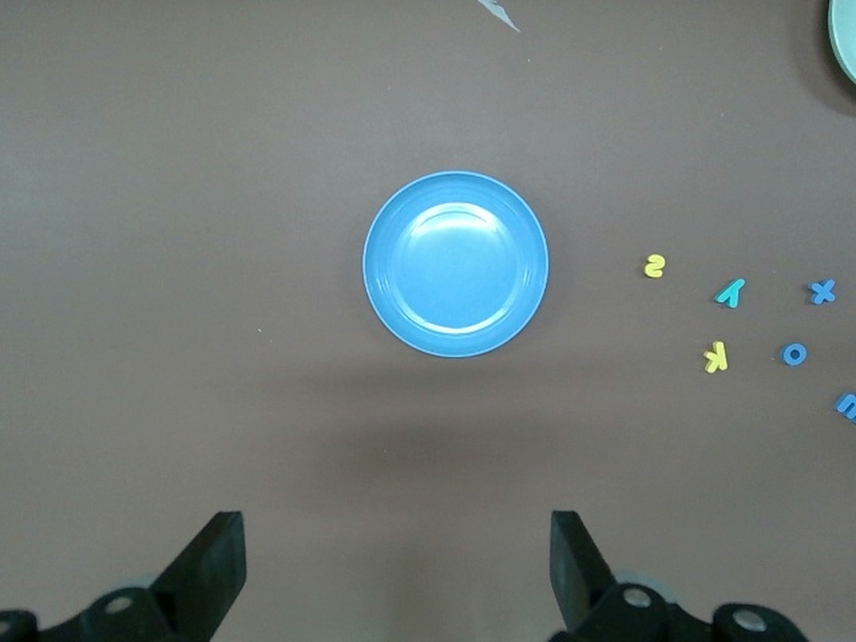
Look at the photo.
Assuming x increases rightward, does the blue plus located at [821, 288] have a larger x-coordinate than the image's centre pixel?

yes

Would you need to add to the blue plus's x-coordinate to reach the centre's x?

no

